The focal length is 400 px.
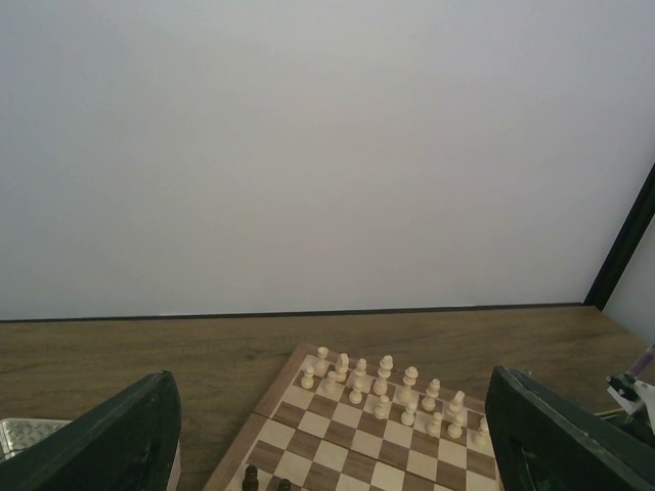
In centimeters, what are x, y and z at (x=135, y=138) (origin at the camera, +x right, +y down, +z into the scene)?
(-25.8, -14.5, 52.3)

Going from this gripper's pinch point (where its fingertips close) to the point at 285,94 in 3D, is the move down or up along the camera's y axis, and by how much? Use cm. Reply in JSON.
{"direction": "up", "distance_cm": 24.5}

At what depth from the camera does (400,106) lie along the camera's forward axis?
0.59 meters

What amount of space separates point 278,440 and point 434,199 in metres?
0.45

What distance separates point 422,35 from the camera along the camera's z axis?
0.55 metres

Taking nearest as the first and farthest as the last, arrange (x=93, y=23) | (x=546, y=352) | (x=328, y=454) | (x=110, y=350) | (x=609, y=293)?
(x=328, y=454)
(x=93, y=23)
(x=110, y=350)
(x=546, y=352)
(x=609, y=293)

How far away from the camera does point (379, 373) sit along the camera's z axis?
0.50 m

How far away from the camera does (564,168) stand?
71.9 cm

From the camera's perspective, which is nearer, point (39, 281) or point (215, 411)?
point (215, 411)

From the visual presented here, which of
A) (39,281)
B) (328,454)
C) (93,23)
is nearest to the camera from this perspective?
(328,454)

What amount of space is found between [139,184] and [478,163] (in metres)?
0.53

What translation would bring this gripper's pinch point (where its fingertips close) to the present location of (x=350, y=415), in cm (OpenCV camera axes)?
(2.2, 16.1, 37.3)

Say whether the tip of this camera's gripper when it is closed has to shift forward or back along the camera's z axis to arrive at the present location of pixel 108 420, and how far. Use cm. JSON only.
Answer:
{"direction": "back", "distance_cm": 2.7}

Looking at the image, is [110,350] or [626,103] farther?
[626,103]

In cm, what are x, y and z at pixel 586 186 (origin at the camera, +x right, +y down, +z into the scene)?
(48.4, -11.8, 75.3)

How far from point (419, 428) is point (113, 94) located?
21.61 inches

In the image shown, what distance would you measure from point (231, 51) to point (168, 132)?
0.438 feet

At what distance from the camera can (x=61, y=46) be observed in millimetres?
459

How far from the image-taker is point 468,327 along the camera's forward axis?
71.4 cm

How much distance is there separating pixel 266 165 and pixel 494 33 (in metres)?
0.38

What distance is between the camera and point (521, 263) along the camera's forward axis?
2.631 feet

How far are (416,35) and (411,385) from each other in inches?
18.40

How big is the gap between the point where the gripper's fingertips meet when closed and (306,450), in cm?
36.9

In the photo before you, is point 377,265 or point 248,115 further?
point 377,265

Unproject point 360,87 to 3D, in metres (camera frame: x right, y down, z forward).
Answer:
(0.041, -0.228, 0.565)

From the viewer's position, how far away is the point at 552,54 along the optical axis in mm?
614

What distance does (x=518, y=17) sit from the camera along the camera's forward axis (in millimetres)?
575
